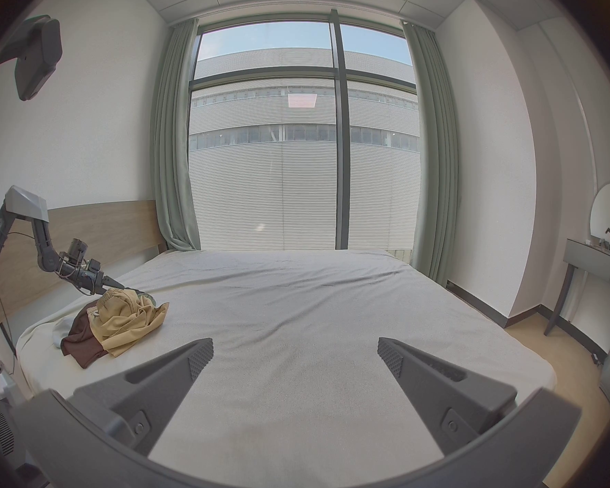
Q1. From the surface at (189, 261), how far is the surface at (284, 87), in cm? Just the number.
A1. 170

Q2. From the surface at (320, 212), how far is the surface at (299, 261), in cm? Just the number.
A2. 59

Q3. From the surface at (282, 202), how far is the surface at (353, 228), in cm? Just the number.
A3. 65

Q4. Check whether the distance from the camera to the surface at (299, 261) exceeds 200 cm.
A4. no

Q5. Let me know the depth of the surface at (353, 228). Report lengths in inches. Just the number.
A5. 60

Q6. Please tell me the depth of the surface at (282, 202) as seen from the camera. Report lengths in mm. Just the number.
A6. 1535

